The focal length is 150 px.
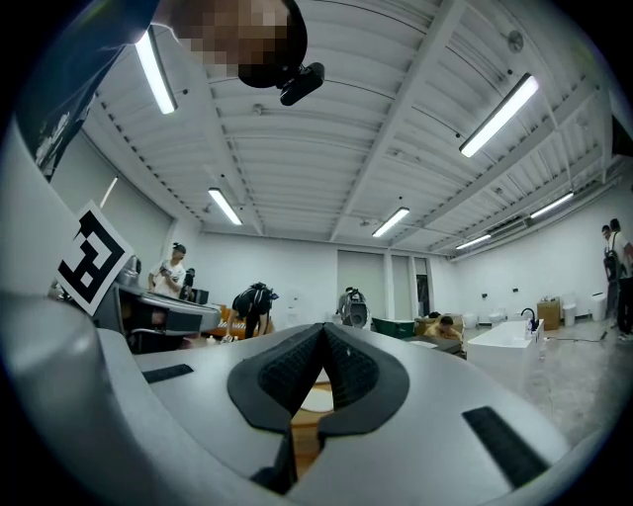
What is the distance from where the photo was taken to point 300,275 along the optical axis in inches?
146.53

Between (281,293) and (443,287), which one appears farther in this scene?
(443,287)

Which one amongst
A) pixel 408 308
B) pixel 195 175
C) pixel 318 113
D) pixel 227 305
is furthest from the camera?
pixel 408 308

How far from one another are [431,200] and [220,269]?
4.968m

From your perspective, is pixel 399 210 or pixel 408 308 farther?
pixel 408 308

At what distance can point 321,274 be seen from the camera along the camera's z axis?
381.6 centimetres

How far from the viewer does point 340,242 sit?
3.971m

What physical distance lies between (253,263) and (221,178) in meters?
2.182

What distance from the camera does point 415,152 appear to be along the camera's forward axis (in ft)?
4.877

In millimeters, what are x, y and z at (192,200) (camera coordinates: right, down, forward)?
(-2870, -1147, 2537)

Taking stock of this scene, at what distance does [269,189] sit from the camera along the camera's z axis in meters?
2.345

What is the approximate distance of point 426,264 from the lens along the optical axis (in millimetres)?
4596

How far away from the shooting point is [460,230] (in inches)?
124.17

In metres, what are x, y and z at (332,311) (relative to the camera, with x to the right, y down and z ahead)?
(0.208, 1.471, 3.578)

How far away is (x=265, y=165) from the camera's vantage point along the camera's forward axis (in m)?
1.856

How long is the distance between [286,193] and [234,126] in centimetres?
131.1

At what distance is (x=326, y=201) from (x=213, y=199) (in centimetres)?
234.3

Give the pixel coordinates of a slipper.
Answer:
(312, 396)
